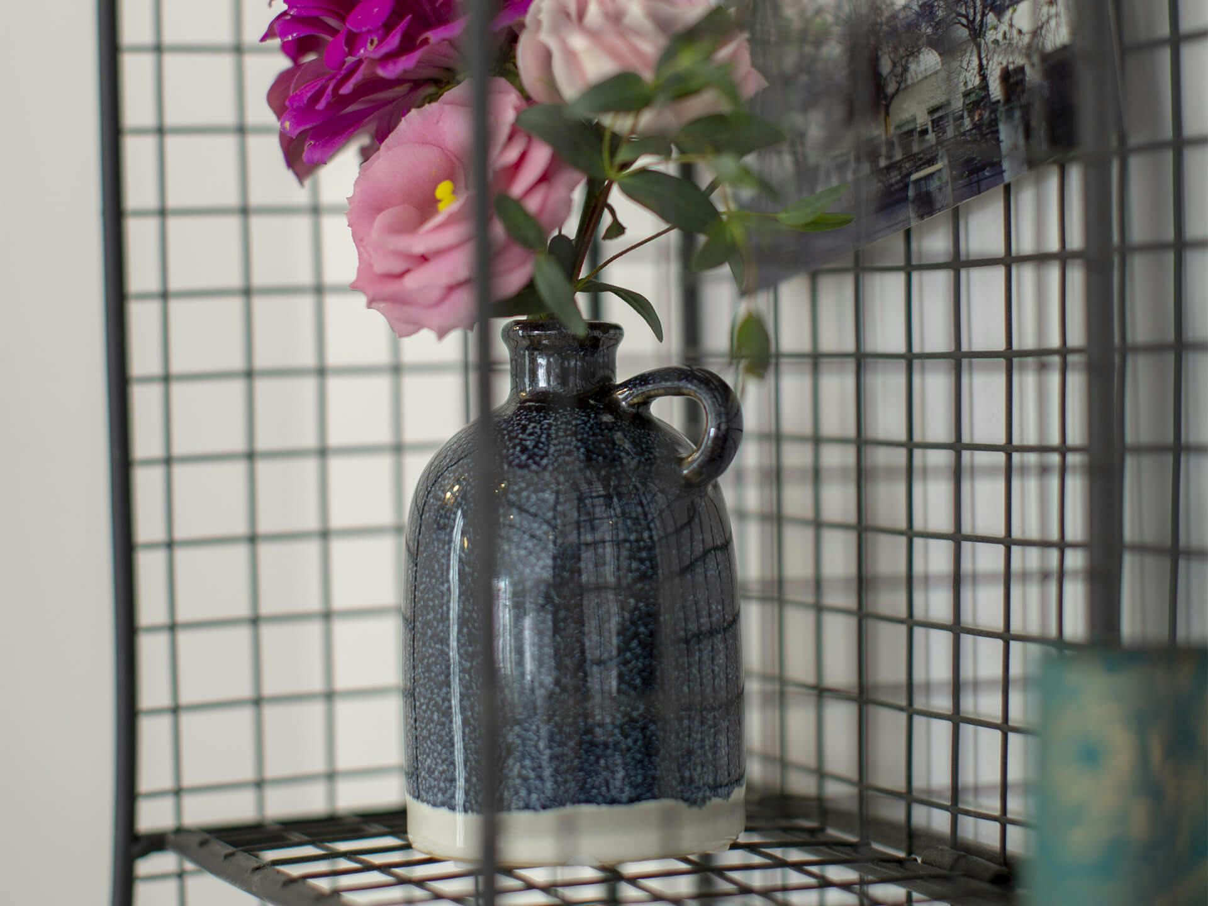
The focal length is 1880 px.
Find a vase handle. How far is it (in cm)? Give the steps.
Location: (713, 414)
Edge pixels: (649, 371), (733, 457)
Size in pixels = √((733 − 649)² + (457 − 371)²) = 120 px
Physical size ≈ 3.3 cm
Distance from the camera = focal length × physical size / size in pixels = 1880 × 3.3 / 120 = 51.7 cm
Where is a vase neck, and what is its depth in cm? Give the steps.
Location: (560, 357)
Edge pixels: (511, 357), (615, 357)
Size in pixels = 615 − 511 = 104 px
Physical size ≈ 2.9 cm
Distance from the camera = focal length × physical size / size in pixels = 1880 × 2.9 / 104 = 52.4 cm
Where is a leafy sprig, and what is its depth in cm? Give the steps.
Location: (659, 189)
Edge pixels: (499, 312), (749, 112)
Size in pixels = √((749 − 499)² + (312 − 112)²) = 320 px
Physical size ≈ 8.0 cm
Distance from the camera = focal length × physical size / size in pixels = 1880 × 8.0 / 320 = 47.0 cm
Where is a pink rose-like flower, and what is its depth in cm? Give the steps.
Location: (440, 209)
Edge pixels: (382, 313), (520, 93)
Size in pixels = √((520 − 382)² + (313 − 93)²) = 260 px
Physical size ≈ 6.8 cm
Distance from the camera = focal length × physical size / size in pixels = 1880 × 6.8 / 260 = 49.2 cm
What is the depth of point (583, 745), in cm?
50.1
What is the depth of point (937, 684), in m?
0.598
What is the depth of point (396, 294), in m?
0.491
